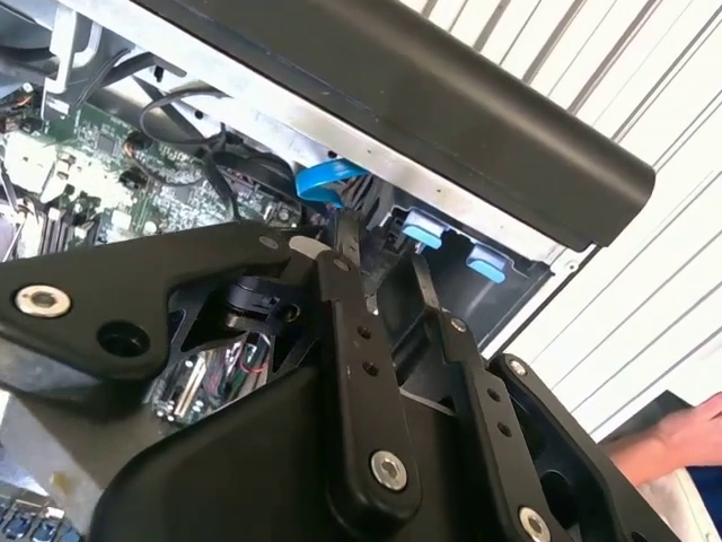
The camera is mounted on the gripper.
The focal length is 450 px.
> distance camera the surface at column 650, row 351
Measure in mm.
400
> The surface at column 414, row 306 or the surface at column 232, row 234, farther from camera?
surface at column 414, row 306
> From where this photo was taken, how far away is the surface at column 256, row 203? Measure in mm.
327
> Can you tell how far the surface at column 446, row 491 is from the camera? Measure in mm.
77
